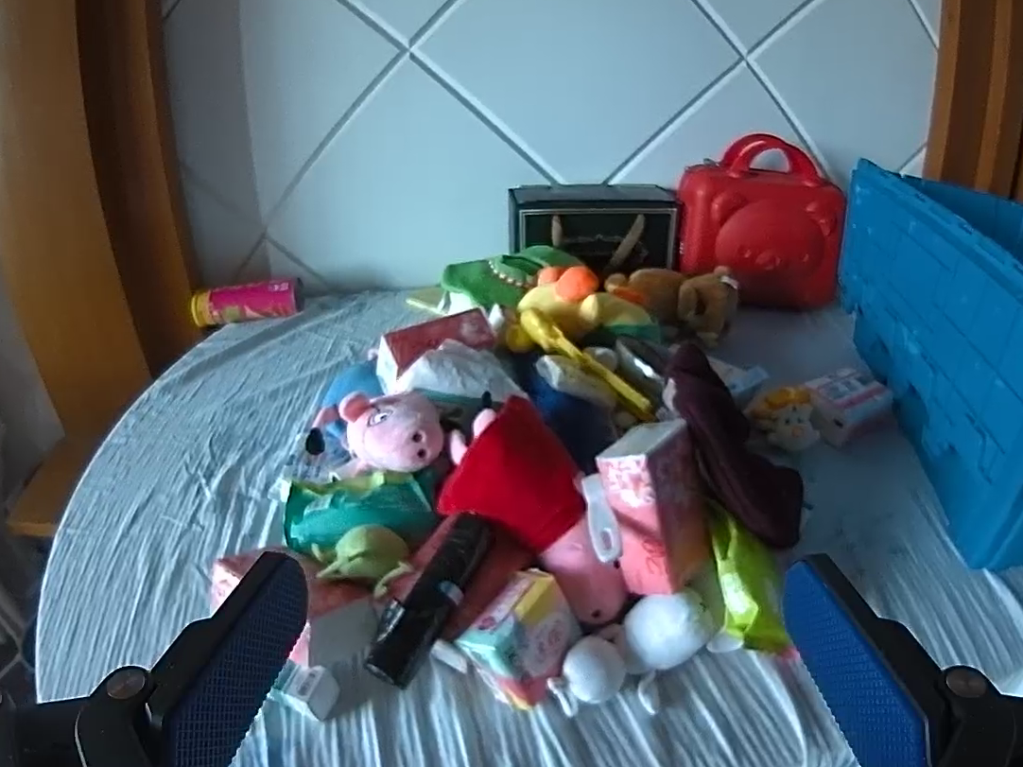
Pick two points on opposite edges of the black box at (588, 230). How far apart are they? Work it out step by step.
Actual size ~ 27.4 cm
Opposite edges: (510, 230), (677, 230)
Apparent size = 677 - 510 = 167 px
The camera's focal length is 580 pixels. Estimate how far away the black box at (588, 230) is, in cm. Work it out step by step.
Distance = focal length * actual size / apparent size = 580 * 27.4 / 167 = 95.2 cm
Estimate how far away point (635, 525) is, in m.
0.403
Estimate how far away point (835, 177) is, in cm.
102.2
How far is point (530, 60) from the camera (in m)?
0.856
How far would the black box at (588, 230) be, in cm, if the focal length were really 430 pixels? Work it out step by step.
Distance = focal length * actual size / apparent size = 430 * 27.4 / 167 = 70.6 cm
